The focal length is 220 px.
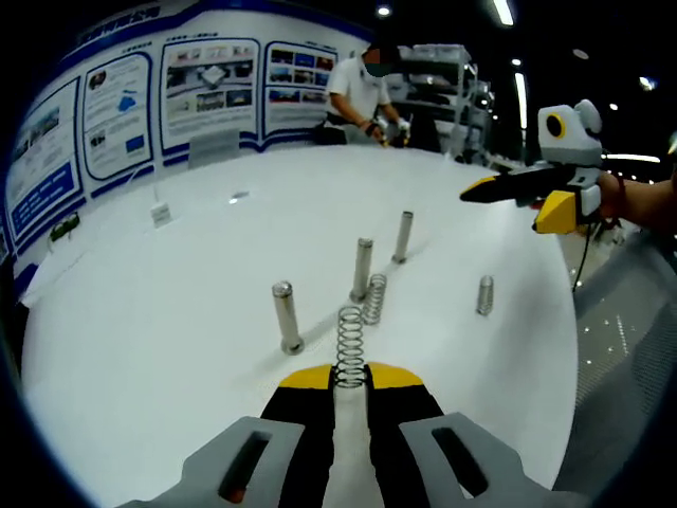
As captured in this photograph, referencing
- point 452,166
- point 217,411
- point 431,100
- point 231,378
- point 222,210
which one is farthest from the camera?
point 431,100

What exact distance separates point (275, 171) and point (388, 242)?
0.471m

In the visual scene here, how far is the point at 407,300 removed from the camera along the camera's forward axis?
201 mm

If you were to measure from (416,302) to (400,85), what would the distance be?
291.0 centimetres

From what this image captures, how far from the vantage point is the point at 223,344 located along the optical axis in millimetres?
147

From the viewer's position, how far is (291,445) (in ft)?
0.156

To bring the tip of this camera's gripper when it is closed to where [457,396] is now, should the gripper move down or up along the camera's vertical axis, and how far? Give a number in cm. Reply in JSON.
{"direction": "down", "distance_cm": 3.6}

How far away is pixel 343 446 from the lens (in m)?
0.096

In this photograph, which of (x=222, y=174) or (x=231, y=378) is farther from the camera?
(x=222, y=174)

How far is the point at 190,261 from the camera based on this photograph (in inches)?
8.95

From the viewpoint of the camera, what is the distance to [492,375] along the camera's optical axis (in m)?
0.130

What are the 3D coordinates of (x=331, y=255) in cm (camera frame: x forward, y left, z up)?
(25.5, 1.4, 0.4)

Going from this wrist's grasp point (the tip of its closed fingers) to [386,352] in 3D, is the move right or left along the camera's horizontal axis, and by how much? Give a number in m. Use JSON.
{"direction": "right", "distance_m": 0.028}

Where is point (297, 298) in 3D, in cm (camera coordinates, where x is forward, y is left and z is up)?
(19.5, 4.1, -3.5)

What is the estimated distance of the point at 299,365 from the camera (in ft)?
0.464

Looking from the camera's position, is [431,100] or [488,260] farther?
[431,100]

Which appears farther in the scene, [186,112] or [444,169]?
[186,112]

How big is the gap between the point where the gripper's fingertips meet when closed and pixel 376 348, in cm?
4.6

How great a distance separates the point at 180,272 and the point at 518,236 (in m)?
0.562

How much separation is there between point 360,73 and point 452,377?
1.637 metres

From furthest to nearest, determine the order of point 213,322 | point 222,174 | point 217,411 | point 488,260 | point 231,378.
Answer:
point 222,174 > point 488,260 > point 213,322 > point 231,378 > point 217,411

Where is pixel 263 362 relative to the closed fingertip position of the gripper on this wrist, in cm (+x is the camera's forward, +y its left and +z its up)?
(2.4, 6.0, -1.4)

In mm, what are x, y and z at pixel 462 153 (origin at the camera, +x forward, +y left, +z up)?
(1215, -784, 697)

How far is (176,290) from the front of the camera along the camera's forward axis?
0.611 ft

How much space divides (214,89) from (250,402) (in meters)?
2.278

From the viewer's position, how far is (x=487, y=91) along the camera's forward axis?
2.150 meters

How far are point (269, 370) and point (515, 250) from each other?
390 millimetres
